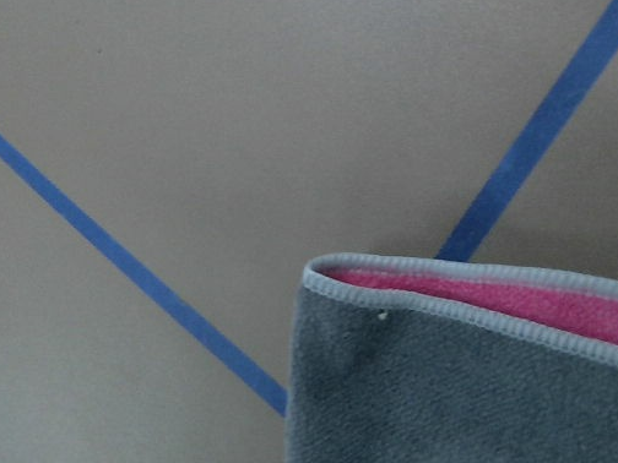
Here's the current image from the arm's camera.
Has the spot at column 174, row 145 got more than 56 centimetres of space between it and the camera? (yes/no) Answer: no
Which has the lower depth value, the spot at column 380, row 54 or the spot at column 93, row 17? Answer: the spot at column 380, row 54
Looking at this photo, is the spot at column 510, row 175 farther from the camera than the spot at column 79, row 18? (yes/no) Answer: no
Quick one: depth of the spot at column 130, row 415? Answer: roughly 26.5 centimetres
